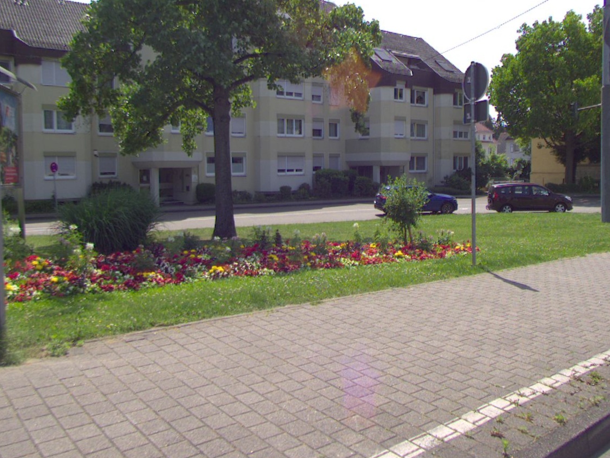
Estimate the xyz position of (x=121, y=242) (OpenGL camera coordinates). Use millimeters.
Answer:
(-3423, -236, -10236)

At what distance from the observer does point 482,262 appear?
29.4 feet

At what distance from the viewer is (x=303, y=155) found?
40543 millimetres

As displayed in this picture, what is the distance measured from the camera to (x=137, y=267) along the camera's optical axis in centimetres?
737

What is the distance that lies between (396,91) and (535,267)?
114ft

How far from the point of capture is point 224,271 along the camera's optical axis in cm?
741

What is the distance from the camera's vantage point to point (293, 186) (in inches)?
1578

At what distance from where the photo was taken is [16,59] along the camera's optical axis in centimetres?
3108

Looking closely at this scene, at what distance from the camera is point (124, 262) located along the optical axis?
791 cm

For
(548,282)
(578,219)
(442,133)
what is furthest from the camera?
(442,133)

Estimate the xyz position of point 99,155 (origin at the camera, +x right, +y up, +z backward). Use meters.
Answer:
(-13.38, 4.63, -35.37)

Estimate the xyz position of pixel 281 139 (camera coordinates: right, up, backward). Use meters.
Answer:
(-1.73, 6.21, -39.06)

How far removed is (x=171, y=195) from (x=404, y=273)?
33.1 metres

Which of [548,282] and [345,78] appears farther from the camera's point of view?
[345,78]

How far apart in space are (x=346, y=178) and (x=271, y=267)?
105 ft

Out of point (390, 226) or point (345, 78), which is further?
point (345, 78)

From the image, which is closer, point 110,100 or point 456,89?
point 110,100

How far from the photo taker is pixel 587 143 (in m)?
43.2

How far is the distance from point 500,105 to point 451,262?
1450 inches

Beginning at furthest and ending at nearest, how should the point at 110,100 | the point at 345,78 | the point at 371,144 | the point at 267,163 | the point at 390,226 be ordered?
the point at 371,144 → the point at 267,163 → the point at 110,100 → the point at 345,78 → the point at 390,226

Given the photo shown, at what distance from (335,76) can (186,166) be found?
24725 mm

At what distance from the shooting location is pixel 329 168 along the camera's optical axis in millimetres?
41299

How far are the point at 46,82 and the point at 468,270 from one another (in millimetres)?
30982
